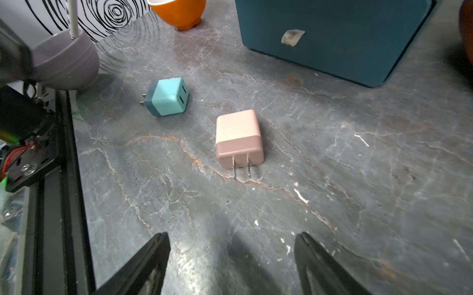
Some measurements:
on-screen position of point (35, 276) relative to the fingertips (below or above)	Below
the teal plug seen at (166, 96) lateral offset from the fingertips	Left by 8.0 centimeters
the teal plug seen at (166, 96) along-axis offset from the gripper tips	14.0 centimeters
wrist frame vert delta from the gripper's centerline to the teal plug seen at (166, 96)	Up by 4.9 centimeters
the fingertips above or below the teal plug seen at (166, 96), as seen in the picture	Below
